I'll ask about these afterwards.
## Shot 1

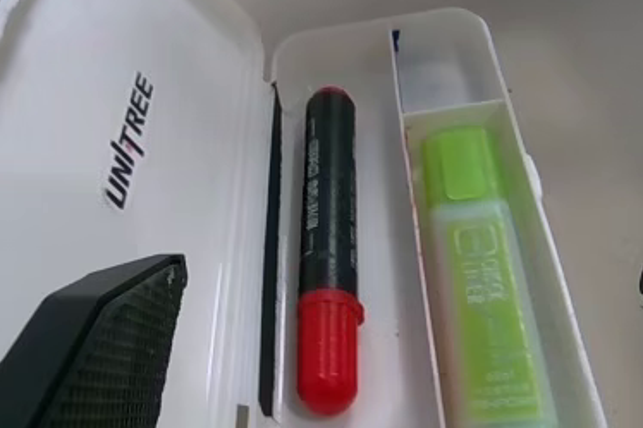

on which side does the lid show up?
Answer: left
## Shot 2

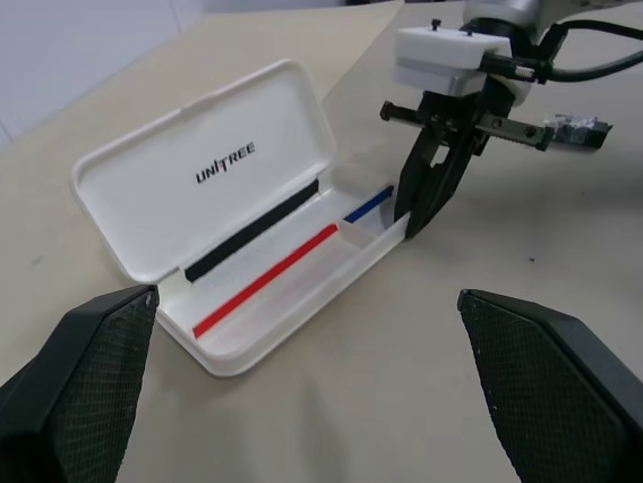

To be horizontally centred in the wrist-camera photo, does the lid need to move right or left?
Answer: right
